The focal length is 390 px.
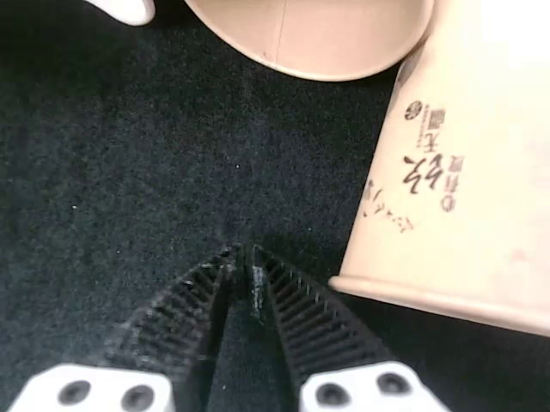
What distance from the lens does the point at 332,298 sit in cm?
11.1

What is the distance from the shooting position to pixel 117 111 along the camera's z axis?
16.4cm

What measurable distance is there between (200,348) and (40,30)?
0.501ft

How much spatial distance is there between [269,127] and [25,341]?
0.132m

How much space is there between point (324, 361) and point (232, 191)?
0.308 ft

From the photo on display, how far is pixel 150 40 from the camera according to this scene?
0.551 ft

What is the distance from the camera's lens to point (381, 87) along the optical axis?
0.581 ft

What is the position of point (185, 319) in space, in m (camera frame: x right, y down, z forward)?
(-0.025, 0.029, 0.100)

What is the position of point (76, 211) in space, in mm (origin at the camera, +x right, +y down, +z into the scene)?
(-84, 2, 160)

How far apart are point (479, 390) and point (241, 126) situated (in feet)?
0.489

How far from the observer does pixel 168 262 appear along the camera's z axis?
16.2 cm

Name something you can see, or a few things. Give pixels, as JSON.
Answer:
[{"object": "basket", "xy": [125, 9]}]

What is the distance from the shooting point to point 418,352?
0.158 metres

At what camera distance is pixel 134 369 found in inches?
3.29

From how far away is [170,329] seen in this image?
96 millimetres
